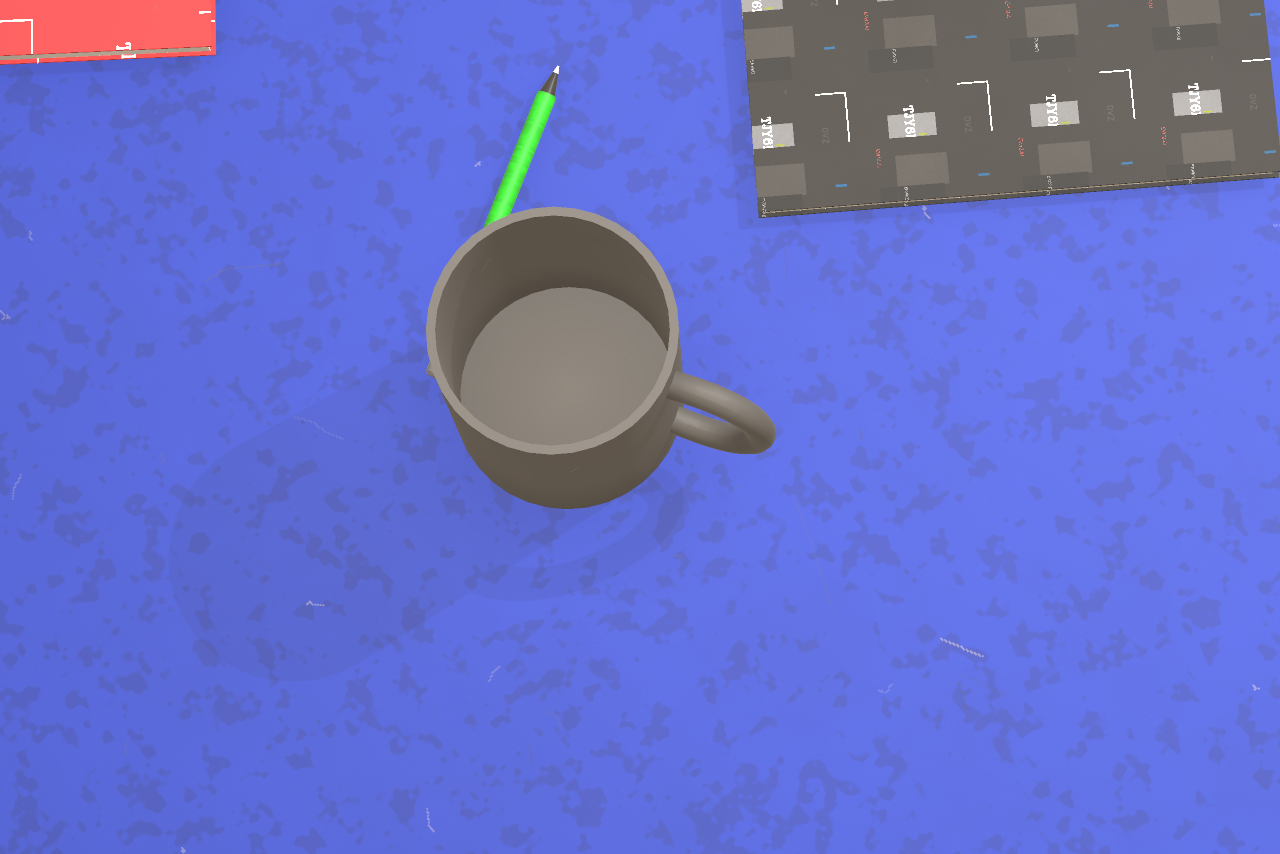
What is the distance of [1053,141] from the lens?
1.30 metres

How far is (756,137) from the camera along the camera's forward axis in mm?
1306

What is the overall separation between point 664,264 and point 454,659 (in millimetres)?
161

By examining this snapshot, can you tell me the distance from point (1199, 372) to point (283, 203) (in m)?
0.34

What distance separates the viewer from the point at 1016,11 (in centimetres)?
131.2

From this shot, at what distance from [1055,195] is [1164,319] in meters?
0.06

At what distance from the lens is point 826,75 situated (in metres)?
1.31

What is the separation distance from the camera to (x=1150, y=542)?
1.28 m

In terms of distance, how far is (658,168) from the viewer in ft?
4.31

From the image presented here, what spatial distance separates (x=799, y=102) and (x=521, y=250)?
0.437ft

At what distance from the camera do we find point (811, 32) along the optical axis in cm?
131.2

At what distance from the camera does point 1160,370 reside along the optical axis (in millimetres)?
1296

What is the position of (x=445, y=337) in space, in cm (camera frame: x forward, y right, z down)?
(122.8, -6.6, -3.0)

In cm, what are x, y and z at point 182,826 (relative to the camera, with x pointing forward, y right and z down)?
(127.6, -16.1, 14.0)
